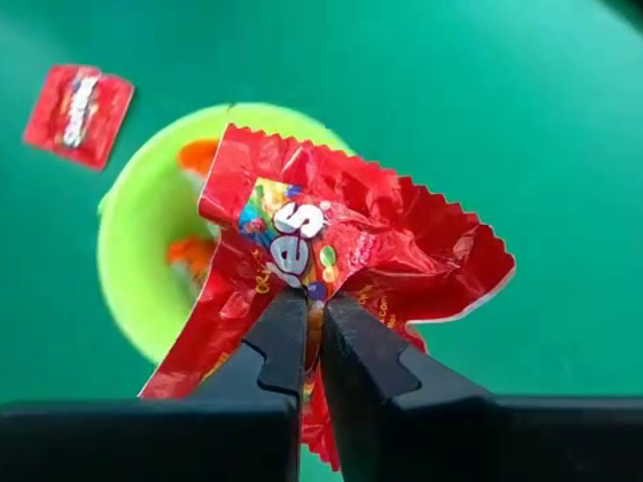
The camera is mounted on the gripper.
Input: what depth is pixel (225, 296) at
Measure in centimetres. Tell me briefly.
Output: Pixel (225, 296) sits 11.0 cm from the camera.
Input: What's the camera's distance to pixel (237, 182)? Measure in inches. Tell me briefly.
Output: Relative to the camera, pixel (237, 182) sits at a depth of 4.3 in.
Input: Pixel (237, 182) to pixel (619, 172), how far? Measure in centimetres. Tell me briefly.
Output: The direct distance between pixel (237, 182) and pixel (619, 172) works out to 34.0 cm.
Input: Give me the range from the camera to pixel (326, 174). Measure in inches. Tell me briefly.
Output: Pixel (326, 174) is at a depth of 4.5 in.
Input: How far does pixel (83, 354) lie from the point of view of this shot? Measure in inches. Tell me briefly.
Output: Measured from the camera, pixel (83, 354) is 12.7 in away.
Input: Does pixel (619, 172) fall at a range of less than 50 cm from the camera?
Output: yes
